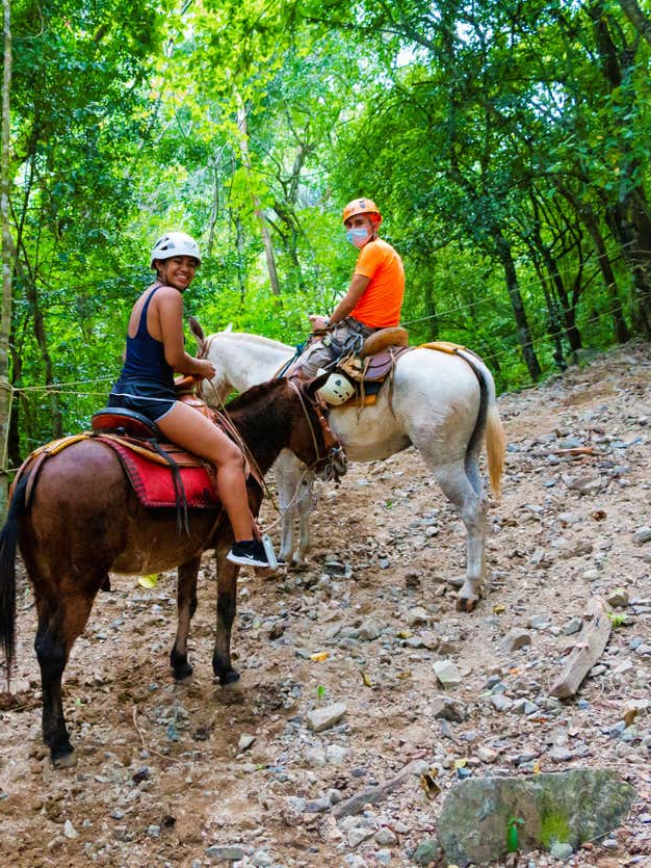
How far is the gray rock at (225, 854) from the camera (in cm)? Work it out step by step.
Edges: (205, 854), (245, 851)
Physical size ≈ 18.2 cm
Size in the image = √((245 − 205)² + (854 − 851)²) = 40 px
Focal length ≈ 680 px
Distance from the camera = focal length × physical size ÷ size in the image = 680 × 18.2 ÷ 40 = 309.4 cm
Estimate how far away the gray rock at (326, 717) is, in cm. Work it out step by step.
Edges: (305, 724), (347, 710)
Physical size ≈ 25.5 cm
Size in the image = √((347 − 305)² + (724 − 710)²) = 44 px
Distance from the camera = focal length × physical size ÷ size in the image = 680 × 25.5 ÷ 44 = 394.1 cm
